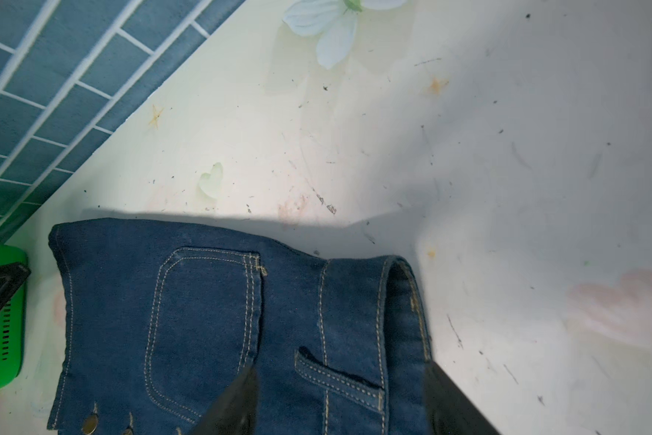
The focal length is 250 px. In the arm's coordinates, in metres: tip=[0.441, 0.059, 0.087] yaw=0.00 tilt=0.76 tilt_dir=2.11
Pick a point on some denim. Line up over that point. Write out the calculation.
Denim: pixel (191, 301)
Going straight down, the gripper lands at: (375, 339)
Gap right in the image ≈ -0.167 m
Gap up in the image ≈ 0.011 m
Image right, in the arm's axes = (cos(yaw), sin(yaw)) = (cos(0.00), sin(0.00)) = (1.000, 0.000)
Image up, in the arm's axes = (-sin(yaw), cos(yaw)) = (0.000, 1.000)
Move = gap right * image right + gap up * image up = -0.167 * (1.000, 0.000) + 0.011 * (0.000, 1.000) = (-0.167, 0.011) m
Target = tip + move = (0.441, 0.059) + (-0.167, 0.011) = (0.274, 0.070) m
Distance to move = sqrt((-0.167)^2 + 0.011^2) = 0.167 m
Already lined up (within 0.02 m)? 0.167 >= 0.02, so no
